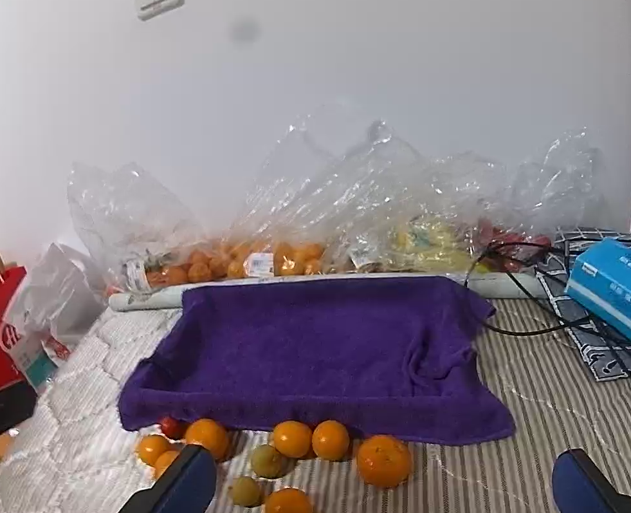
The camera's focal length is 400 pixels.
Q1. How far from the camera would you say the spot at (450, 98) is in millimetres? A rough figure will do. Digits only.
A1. 544

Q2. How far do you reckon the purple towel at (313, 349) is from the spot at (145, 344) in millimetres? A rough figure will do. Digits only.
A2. 264

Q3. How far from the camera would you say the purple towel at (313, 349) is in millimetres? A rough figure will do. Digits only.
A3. 435

